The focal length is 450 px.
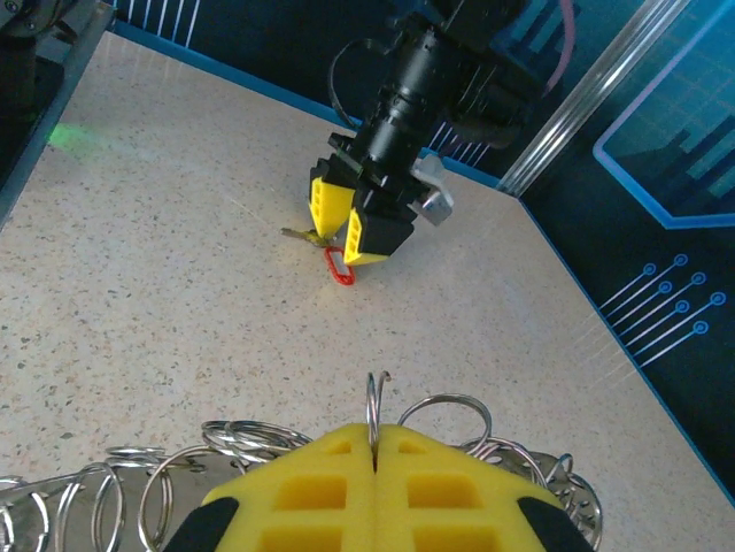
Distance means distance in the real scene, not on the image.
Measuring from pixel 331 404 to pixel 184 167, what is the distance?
0.265m

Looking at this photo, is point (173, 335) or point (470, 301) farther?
point (470, 301)

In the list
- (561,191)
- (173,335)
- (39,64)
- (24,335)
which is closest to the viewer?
(24,335)

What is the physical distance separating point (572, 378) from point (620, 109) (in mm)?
514

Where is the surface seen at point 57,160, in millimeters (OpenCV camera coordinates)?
(-245, -95, 350)

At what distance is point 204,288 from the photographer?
0.336 m

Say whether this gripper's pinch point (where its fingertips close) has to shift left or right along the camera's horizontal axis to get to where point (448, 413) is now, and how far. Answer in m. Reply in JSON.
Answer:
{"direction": "right", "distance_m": 0.064}

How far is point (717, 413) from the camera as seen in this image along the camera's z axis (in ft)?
1.829

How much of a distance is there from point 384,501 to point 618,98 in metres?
0.891

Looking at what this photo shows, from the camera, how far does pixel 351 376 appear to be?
0.349 meters

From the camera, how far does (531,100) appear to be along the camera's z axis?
1.202 feet

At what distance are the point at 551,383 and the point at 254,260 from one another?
1.098ft

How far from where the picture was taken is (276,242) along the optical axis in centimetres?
41.4

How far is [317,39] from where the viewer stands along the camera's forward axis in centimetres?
65.8

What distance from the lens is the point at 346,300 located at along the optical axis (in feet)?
1.336

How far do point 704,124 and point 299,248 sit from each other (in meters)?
0.621

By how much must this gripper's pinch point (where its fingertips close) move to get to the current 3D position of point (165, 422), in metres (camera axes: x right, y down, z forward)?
(-0.118, 0.046, 0.162)

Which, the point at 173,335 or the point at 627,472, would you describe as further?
the point at 627,472

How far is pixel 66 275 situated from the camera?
0.286 m

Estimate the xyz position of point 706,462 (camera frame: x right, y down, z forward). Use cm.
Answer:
(41.5, 22.4, 54.8)

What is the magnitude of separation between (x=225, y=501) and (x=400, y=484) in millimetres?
25

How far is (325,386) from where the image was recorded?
12.97 inches

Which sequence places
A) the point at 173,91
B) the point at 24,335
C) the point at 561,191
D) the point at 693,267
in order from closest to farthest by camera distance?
the point at 24,335, the point at 173,91, the point at 693,267, the point at 561,191

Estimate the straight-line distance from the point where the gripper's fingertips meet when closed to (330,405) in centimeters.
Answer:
23.5

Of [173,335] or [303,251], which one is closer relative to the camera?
[173,335]

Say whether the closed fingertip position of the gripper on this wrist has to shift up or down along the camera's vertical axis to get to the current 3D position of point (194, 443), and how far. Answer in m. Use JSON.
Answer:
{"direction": "down", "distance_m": 0.058}

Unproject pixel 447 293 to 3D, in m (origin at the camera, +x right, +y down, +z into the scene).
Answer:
(0.087, 0.015, 0.501)
